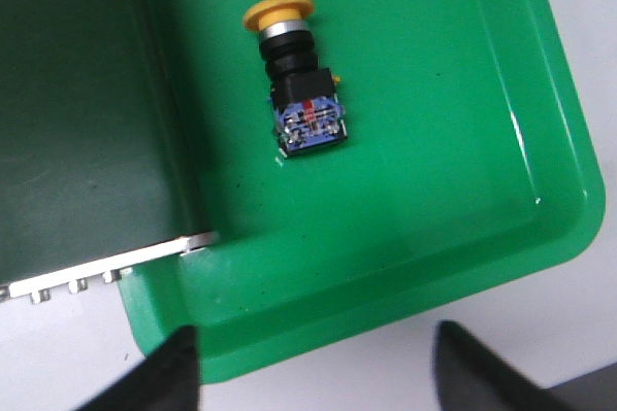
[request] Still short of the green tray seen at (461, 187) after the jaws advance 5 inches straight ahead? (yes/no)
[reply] yes
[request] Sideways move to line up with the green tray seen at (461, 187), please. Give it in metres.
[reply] 0.081 metres to the right, roughly.
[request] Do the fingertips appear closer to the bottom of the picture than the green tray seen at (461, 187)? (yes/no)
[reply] Yes.
